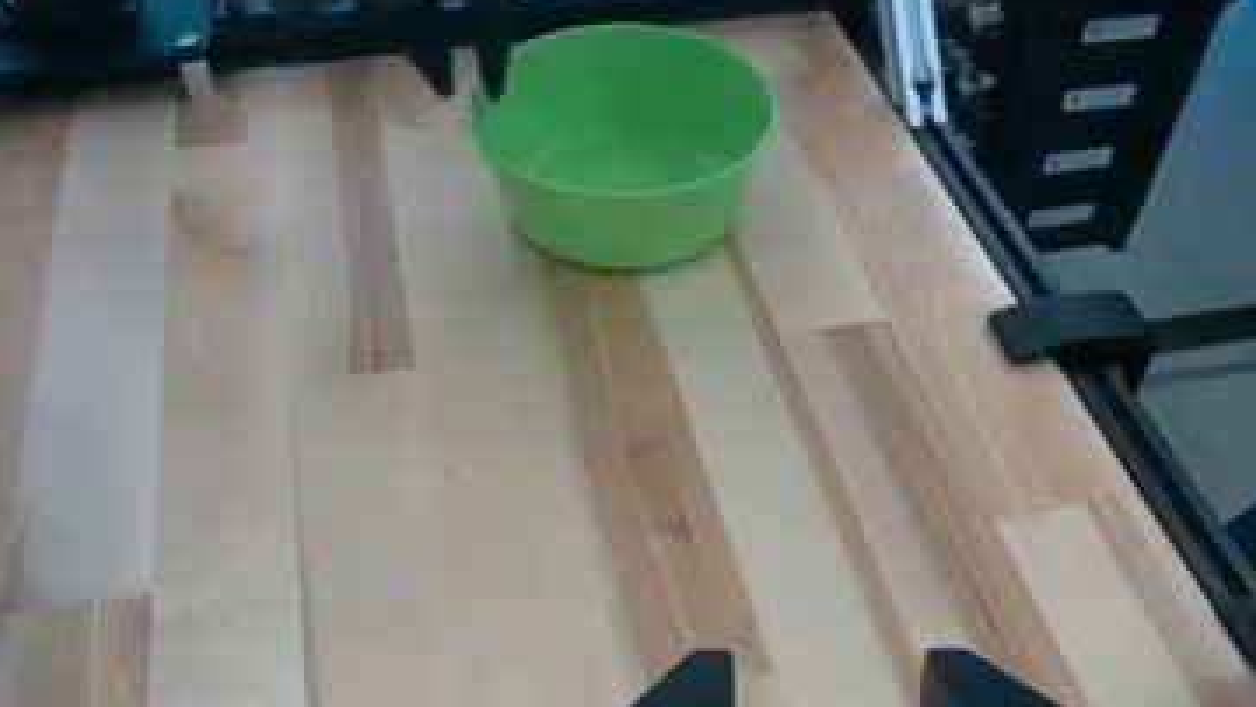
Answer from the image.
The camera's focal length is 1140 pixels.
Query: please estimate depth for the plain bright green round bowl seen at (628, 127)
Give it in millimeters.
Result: 492 millimeters.
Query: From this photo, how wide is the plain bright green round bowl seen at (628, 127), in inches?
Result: 4.5 inches.
